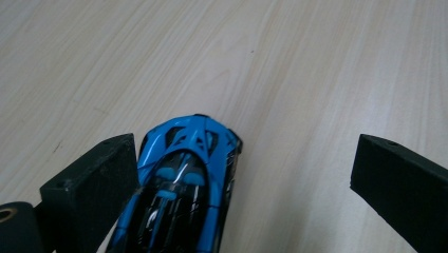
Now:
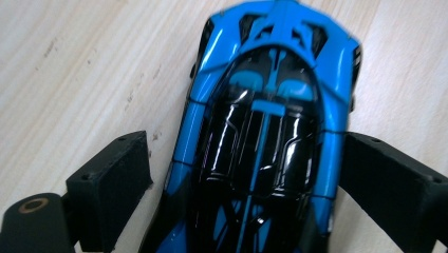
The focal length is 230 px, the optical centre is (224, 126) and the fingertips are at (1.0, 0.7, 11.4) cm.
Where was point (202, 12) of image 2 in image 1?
[154, 119]
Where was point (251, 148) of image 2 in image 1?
[154, 222]
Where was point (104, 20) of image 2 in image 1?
[93, 126]
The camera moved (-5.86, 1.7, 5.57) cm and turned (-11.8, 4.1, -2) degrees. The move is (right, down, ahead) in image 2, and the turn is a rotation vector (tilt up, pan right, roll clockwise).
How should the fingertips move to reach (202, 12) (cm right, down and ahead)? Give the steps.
Same point in image 1: (154, 119)
Lens distortion: small
Without the rotation = (154, 119) rotated by (11.8, -4.1, 2) degrees = (134, 67)
Disparity in x = 134 − 202 = -68 px
Pixels from centre = 134 − 224 = -90 px
Depth = (focal length × move right − pixels from centre × move ahead) ÷ disparity = (230 × (-5.86) − (-90) × 5.57) ÷ (-68) = (-1347.8 − (-501.3)) ÷ (-68) = -846.5 ÷ (-68) = 12.4 cm
Right of the camera = (x − centre x) × depth ÷ focal length = (202 − 224) × 12.4 ÷ 230 = -1.2 cm
Down from the camera = (y − centre y) × depth ÷ focal length = (12 − 126) × 12.4 ÷ 230 = -6.1 cm
From the fingertips = (right, down, depth) − fingertips = (-1.2, -6.1, 12.4) − (1.0, 0.7, 11.4) = (-2.2, -6.8, 1.0) cm
Is that point where the fingertips would close? no
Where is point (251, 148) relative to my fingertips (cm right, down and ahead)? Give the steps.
Same point in image 1: (154, 222)
Lens distortion: small
Without the rotation = (154, 222) rotated by (11.8, -4.1, 2) degrees = (138, 169)
Disparity in x = 138 − 251 = -113 px
Pixels from centre = 138 − 224 = -86 px
Depth = (focal length × move right − pixels from centre × move ahead) ÷ disparity = (230 × (-5.86) − (-86) × 5.57) ÷ (-113) = (-1347.8 − (-479.02)) ÷ (-113) = -868.78 ÷ (-113) = 7.7 cm
Right of the camera = (x − centre x) × depth ÷ focal length = (251 − 224) × 7.7 ÷ 230 = 0.9 cm
Down from the camera = (y − centre y) × depth ÷ focal length = (148 − 126) × 7.7 ÷ 230 = 0.7 cm
From the fingertips = (right, down, depth) − fingertips = (0.9, 0.7, 7.7) − (1.0, 0.7, 11.4) = (-0.1, 0.0, -3.7) cm
Is that point where the fingertips would close? maybe
